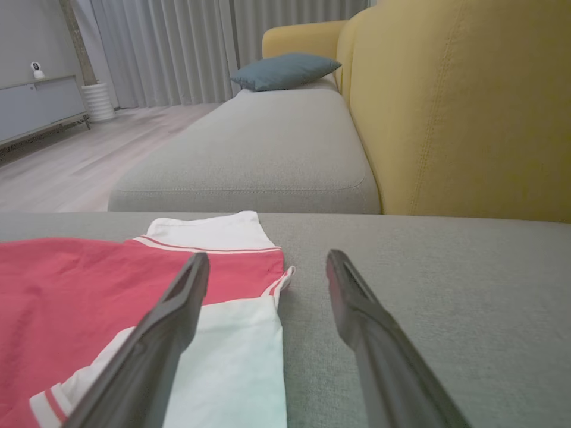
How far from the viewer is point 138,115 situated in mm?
3323

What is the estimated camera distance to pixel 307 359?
0.184 m

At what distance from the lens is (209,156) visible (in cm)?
63.4

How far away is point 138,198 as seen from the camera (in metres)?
0.570

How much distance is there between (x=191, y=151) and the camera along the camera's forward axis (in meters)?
0.664

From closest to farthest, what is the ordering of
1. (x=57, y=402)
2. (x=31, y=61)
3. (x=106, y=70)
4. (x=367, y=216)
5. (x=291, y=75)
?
1. (x=57, y=402)
2. (x=367, y=216)
3. (x=291, y=75)
4. (x=31, y=61)
5. (x=106, y=70)

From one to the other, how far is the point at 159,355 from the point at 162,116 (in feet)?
11.545

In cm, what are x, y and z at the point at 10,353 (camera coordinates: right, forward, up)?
(-19.5, 18.1, -9.8)

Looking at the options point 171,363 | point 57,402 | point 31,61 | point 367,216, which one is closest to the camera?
point 171,363

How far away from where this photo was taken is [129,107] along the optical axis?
380.4cm

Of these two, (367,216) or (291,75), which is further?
(291,75)

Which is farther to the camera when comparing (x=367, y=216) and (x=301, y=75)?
(x=301, y=75)

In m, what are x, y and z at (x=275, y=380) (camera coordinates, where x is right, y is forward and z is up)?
(-0.006, 0.153, -0.091)

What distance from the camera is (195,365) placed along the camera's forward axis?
16.3cm

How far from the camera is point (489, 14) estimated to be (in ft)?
1.158

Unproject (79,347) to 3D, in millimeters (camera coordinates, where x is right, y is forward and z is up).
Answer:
(-146, 188, -94)

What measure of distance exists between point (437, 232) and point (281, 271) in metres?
0.185

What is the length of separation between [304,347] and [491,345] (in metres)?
0.123

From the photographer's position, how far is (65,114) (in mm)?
2515

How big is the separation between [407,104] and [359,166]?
0.164 m

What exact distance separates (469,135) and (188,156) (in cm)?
51.2

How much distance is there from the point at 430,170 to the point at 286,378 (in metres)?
0.384
